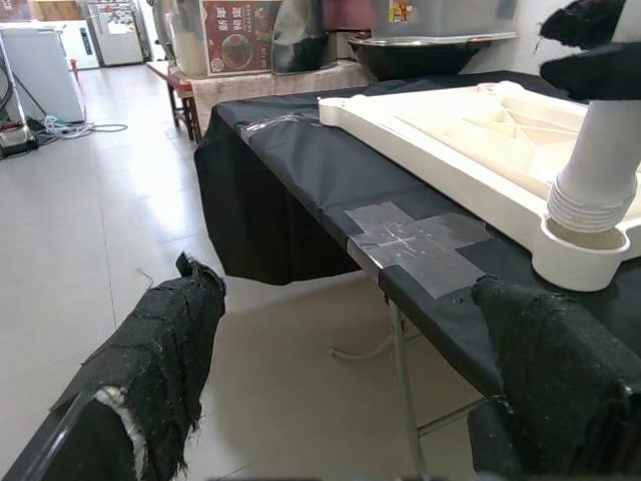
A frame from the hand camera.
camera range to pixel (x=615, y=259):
29.5 cm.
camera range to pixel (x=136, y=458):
6.4 cm.
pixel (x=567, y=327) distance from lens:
7.3 cm.
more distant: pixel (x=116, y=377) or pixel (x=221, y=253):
Pixel (x=221, y=253).
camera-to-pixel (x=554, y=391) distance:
7.2 cm.
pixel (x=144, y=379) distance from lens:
6.4 cm.
